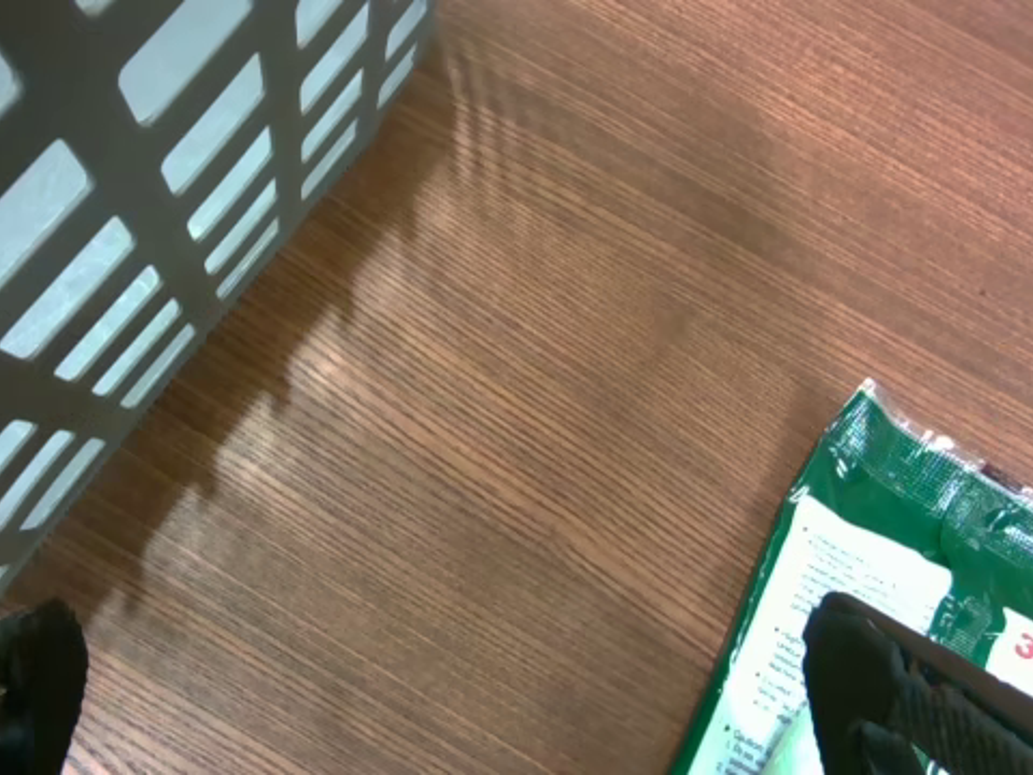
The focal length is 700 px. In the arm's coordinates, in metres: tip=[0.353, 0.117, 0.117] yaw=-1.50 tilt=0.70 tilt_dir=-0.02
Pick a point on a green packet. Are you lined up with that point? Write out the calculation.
Green packet: pixel (909, 528)
Spot straight below the gripper: (414, 594)
Offset right in the image ≈ 0.163 m
Offset up in the image ≈ 0.023 m
Image right, in the arm's axes = (cos(yaw), sin(yaw)) = (cos(-1.50), sin(-1.50)) = (0.071, -0.997)
Image up, in the arm's axes = (-sin(yaw), cos(yaw)) = (0.997, 0.071)
Move = offset right * image right + offset up * image up = 0.163 * (0.071, -0.997) + 0.023 * (0.997, 0.071) = (0.035, -0.161) m
Target = tip + move = (0.353, 0.117) + (0.035, -0.161) = (0.388, -0.044) m
Distance to move = sqrt(0.035^2 + (-0.161)^2) = 0.165 m
Lined up (within 0.02 m)? 0.165 >= 0.02, so no
